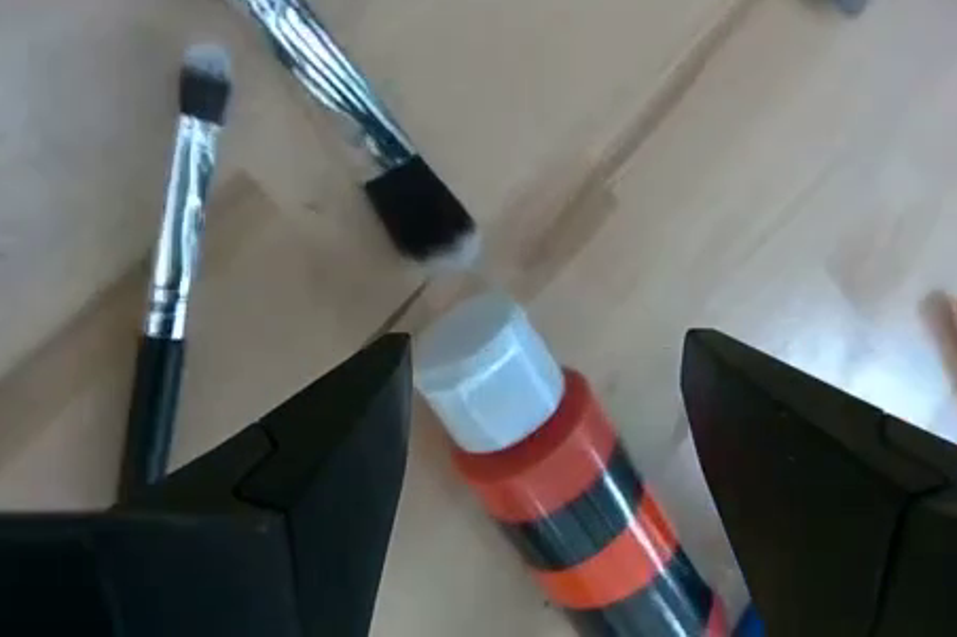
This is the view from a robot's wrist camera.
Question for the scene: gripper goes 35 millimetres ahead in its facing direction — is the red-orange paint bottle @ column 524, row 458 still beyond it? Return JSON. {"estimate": false}
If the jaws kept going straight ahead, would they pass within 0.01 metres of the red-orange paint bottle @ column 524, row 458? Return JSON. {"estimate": false}
